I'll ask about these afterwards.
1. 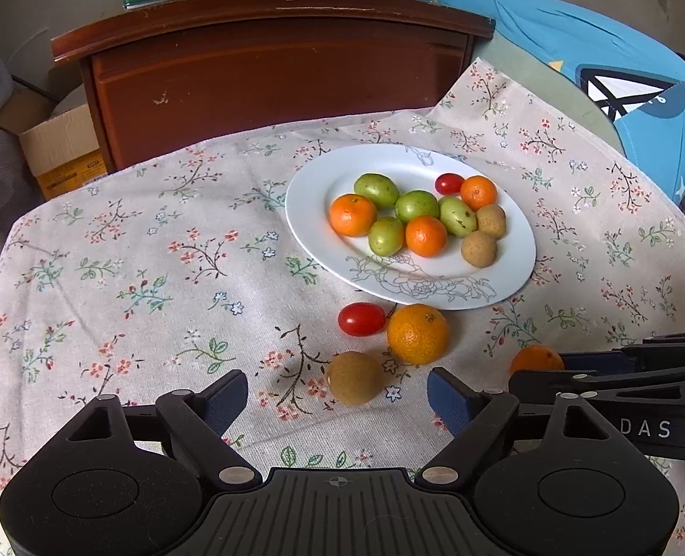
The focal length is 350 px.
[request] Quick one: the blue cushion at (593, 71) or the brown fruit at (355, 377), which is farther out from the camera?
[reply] the blue cushion
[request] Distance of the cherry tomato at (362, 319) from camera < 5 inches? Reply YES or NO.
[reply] NO
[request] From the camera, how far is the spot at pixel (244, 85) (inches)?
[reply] roughly 11.8 inches
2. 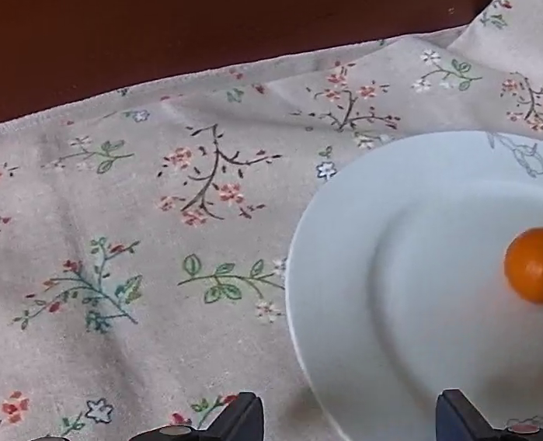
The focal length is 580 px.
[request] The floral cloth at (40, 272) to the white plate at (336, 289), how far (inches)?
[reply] roughly 4.6 inches
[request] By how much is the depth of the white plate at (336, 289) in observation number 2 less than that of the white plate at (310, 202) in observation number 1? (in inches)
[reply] 2.1 inches
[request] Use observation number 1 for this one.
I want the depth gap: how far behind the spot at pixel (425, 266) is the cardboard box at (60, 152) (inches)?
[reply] roughly 3.4 inches
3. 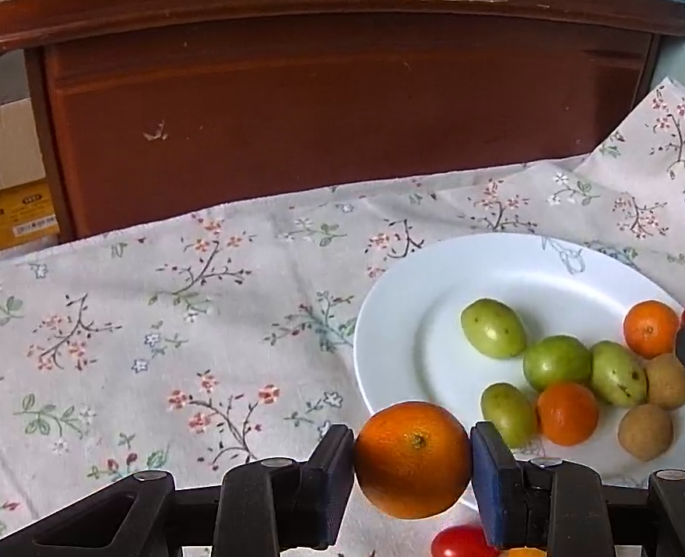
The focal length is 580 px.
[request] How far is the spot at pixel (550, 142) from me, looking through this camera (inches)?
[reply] roughly 16.8 inches
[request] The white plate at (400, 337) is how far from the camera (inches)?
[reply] roughly 11.5 inches
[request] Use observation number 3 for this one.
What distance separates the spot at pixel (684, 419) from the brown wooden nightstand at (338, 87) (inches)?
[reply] roughly 10.9 inches
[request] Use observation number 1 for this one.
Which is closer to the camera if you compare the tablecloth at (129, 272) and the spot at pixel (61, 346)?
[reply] the spot at pixel (61, 346)
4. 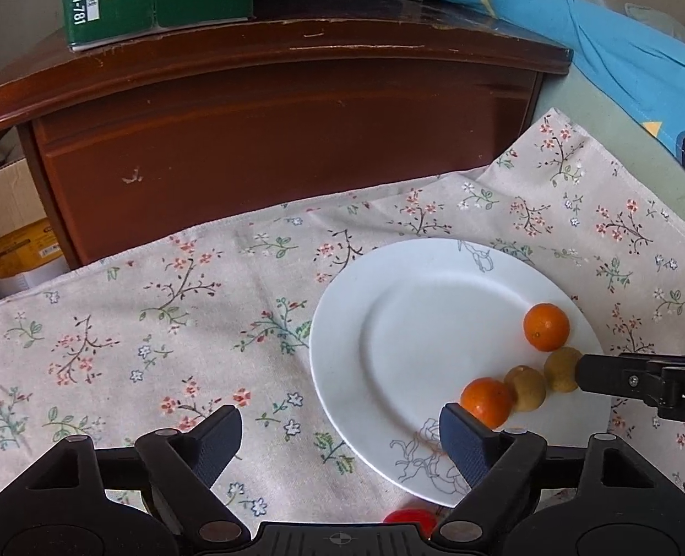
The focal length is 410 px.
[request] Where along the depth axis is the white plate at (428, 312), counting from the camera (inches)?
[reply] roughly 10.9 inches
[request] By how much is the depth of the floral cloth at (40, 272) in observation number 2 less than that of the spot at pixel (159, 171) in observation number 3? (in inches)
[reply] 4.9 inches
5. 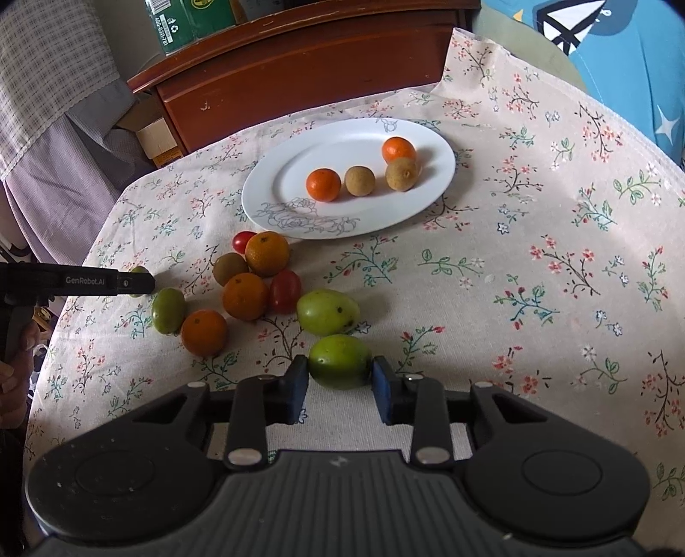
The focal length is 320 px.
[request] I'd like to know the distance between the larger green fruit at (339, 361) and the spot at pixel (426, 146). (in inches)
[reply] roughly 9.5 inches
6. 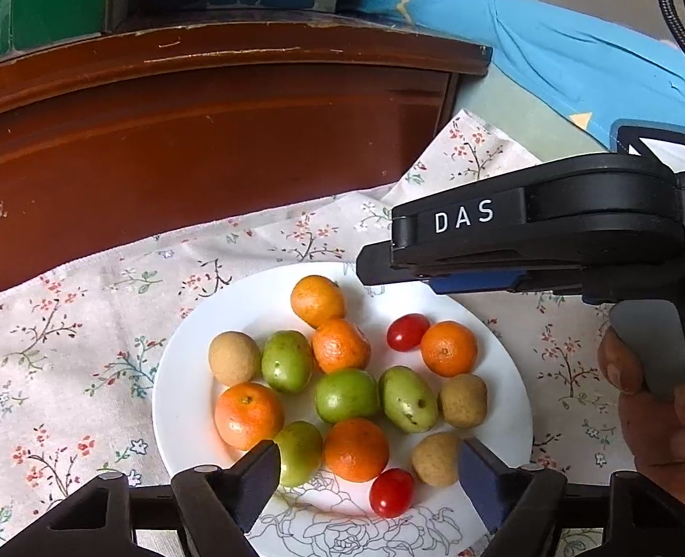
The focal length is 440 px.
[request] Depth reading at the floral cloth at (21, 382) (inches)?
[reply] roughly 8.1 inches
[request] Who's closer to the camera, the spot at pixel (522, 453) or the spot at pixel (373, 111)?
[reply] the spot at pixel (522, 453)
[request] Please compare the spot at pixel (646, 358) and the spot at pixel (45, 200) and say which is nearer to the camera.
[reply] the spot at pixel (646, 358)
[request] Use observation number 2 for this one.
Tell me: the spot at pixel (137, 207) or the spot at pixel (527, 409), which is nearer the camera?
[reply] the spot at pixel (527, 409)
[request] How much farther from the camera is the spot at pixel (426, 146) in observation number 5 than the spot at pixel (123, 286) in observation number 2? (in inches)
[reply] 2.6 inches
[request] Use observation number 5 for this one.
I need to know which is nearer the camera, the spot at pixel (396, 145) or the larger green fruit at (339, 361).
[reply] the larger green fruit at (339, 361)
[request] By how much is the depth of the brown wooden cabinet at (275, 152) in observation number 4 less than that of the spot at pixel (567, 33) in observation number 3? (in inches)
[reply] 2.5 inches
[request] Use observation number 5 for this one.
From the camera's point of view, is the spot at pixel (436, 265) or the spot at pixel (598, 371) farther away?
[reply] the spot at pixel (436, 265)
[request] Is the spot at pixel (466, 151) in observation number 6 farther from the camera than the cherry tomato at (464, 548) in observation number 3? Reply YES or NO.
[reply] YES
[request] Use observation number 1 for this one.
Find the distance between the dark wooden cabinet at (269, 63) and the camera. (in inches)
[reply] roughly 11.5 inches
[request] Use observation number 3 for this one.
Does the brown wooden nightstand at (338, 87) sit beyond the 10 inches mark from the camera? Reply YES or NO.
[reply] YES
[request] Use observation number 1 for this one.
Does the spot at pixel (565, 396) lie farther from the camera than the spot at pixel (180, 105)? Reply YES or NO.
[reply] NO
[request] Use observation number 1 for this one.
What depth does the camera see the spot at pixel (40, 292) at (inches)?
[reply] roughly 7.6 inches
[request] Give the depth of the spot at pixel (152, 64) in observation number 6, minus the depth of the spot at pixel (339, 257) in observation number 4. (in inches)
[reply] -3.3 inches
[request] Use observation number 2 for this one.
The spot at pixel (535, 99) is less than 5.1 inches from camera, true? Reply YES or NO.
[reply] NO
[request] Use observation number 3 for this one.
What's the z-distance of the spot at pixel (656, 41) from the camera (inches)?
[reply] roughly 15.6 inches
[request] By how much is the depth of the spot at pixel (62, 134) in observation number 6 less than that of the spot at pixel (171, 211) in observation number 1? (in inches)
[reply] 1.5 inches
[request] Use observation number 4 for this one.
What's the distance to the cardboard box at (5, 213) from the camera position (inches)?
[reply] roughly 12.4 inches
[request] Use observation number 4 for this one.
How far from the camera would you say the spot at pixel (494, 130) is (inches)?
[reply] roughly 14.7 inches
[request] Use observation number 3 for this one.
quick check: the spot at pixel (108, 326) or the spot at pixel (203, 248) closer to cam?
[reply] the spot at pixel (108, 326)
